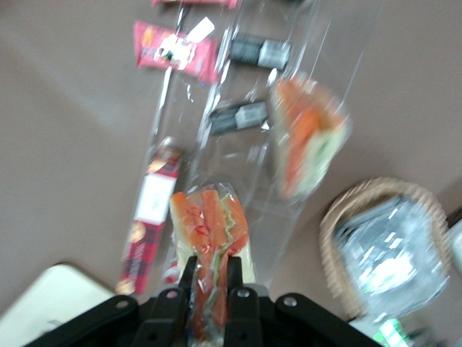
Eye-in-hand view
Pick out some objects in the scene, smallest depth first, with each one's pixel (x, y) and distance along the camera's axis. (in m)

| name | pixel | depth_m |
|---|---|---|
| pink snack packet | [154, 46] | 0.390 |
| clear plastic tray | [328, 38] | 0.461 |
| round wicker basket | [367, 194] | 0.504 |
| clear plastic package | [393, 264] | 0.511 |
| white plastic object | [62, 293] | 0.574 |

